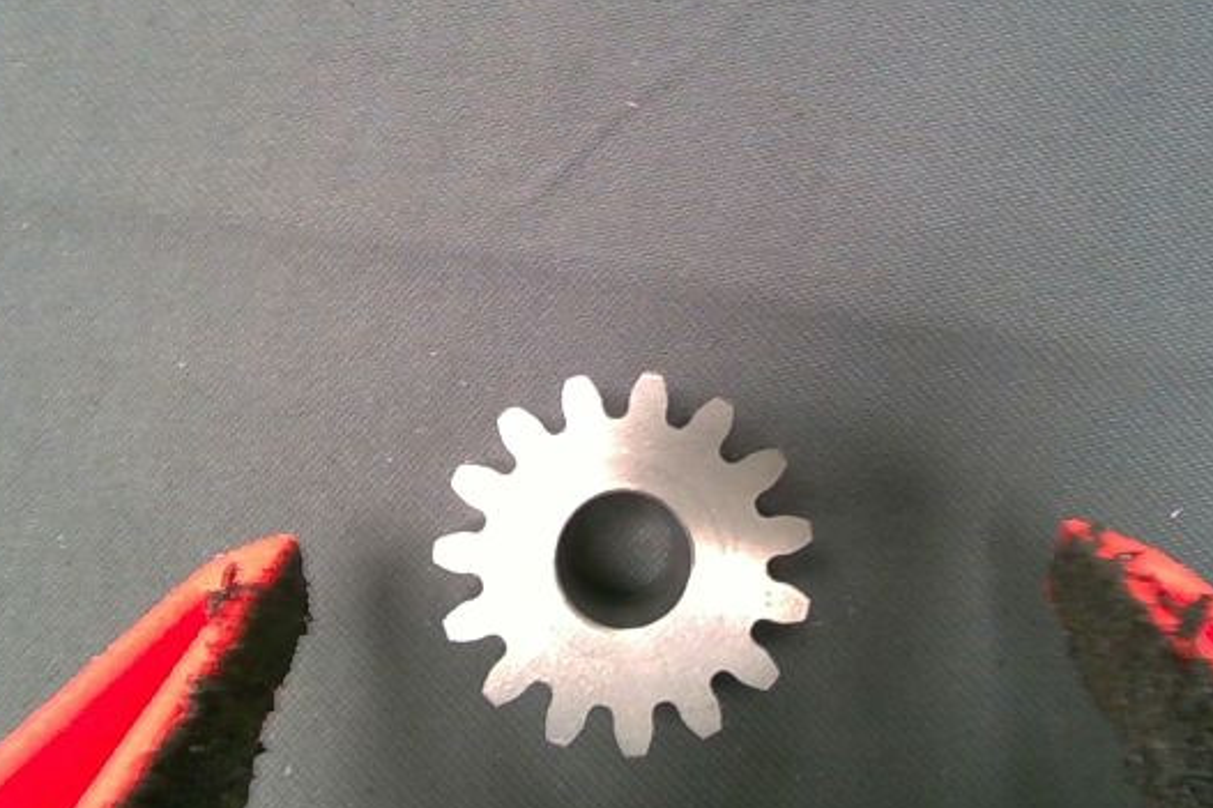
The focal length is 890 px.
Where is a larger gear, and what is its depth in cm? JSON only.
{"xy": [627, 671], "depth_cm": 10.1}
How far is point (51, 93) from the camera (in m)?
0.128
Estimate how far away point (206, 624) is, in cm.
7.8
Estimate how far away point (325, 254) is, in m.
0.126
